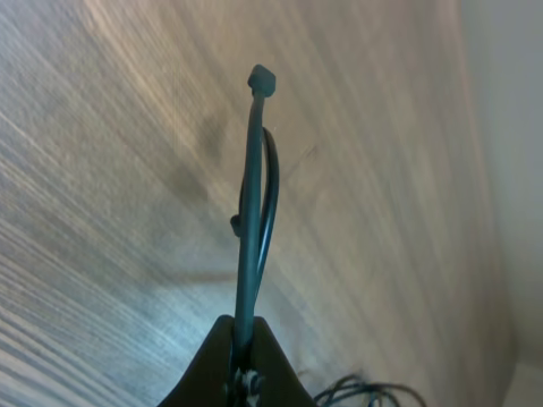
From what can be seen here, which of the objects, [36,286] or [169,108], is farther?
[169,108]

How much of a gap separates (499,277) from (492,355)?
0.176 meters

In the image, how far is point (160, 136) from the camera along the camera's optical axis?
20.7cm

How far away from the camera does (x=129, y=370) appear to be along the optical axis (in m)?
0.214

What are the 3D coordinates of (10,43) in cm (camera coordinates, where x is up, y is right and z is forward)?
(7.0, -11.4, 15.2)

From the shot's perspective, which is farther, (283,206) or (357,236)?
(357,236)

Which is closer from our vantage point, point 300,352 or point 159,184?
point 159,184

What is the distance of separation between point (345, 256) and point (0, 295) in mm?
274

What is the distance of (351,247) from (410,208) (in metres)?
0.115

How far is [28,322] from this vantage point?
172mm

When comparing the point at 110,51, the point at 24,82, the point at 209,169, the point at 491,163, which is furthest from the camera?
the point at 491,163

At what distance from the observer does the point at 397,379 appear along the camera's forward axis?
1.562 feet

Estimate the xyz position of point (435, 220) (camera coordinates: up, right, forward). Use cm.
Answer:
(-2.2, 20.8, 48.2)

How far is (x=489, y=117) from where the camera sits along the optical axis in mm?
526

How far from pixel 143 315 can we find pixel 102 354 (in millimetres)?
30

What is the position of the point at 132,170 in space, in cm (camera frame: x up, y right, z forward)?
(1.8, -7.7, 19.9)

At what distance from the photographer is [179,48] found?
0.683ft

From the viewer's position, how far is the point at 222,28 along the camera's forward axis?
226mm

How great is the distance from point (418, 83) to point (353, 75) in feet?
0.390

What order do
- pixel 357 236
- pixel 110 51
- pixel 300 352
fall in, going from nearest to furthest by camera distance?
pixel 110 51 < pixel 300 352 < pixel 357 236

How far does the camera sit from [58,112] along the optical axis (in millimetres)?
169

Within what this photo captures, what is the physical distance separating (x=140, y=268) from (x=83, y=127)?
84mm

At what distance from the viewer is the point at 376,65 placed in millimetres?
345
